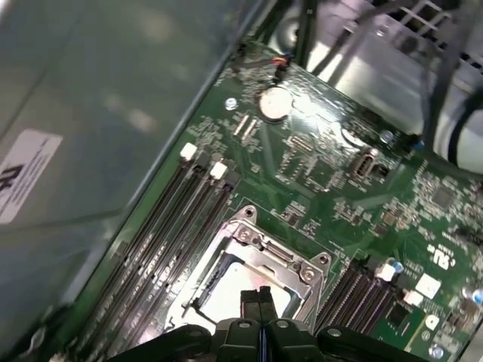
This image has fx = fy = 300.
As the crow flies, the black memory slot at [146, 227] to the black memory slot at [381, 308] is 15.4 cm.
